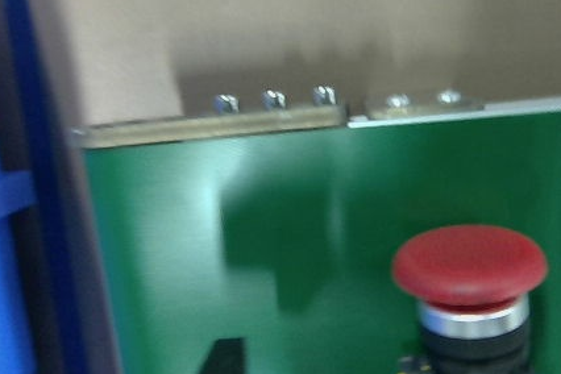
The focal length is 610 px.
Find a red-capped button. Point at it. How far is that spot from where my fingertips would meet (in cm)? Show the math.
Where the fingertips would meet: at (416, 357), depth ~ 16.0 cm
Red-capped button: at (452, 266), depth ~ 18.1 cm
Forward = object depth - fingertip depth = 18.1 - 16.0 = 2.1 cm
Right of the fingertips ~ 1.2 cm
Down from the fingertips ~ -1.9 cm
Total distance = sqrt(forward**2 + right**2 + down**2) = sqrt(2.1**2 + 1.2**2 + (-1.9)**2) = 3.1 cm
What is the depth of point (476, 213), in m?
0.189
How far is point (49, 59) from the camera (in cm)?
25.0
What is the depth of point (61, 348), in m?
0.266
